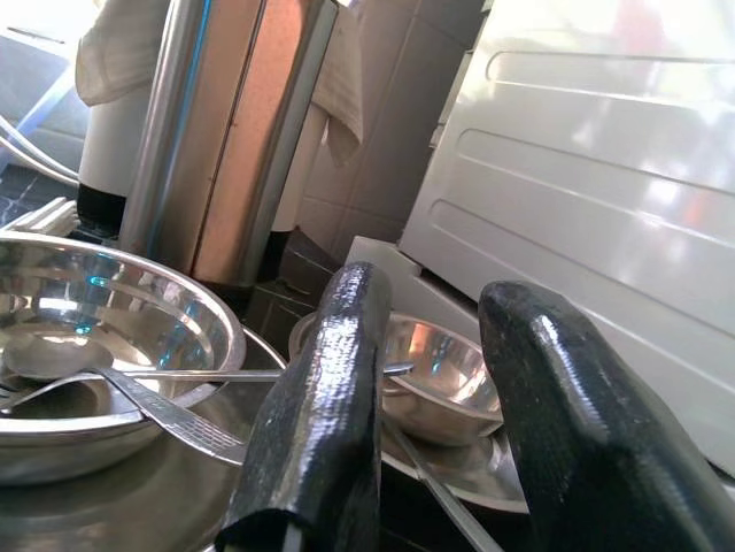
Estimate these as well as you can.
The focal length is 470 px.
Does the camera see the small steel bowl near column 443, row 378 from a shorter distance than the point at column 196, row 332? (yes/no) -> No.
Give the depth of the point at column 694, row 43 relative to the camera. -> Close to 35.1 cm.
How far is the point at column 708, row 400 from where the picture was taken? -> I'd estimate 31.0 cm.
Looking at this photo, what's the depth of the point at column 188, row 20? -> Roughly 31.0 cm from the viewpoint.
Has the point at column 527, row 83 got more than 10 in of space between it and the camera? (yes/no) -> Yes.
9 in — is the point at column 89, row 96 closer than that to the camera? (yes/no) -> No.
